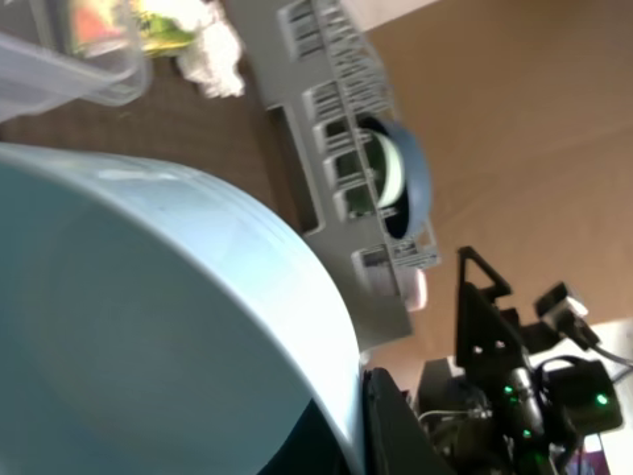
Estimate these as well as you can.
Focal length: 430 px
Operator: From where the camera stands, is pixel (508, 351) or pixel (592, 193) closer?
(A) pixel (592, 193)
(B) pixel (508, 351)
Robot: (B) pixel (508, 351)
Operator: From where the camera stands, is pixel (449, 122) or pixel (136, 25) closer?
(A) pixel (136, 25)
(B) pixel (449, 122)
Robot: (A) pixel (136, 25)
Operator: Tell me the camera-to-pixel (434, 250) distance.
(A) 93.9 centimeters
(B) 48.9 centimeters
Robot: (A) 93.9 centimeters
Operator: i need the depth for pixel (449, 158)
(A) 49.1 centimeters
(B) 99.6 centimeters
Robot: (B) 99.6 centimeters
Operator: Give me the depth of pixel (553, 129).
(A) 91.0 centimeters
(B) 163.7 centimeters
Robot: (A) 91.0 centimeters
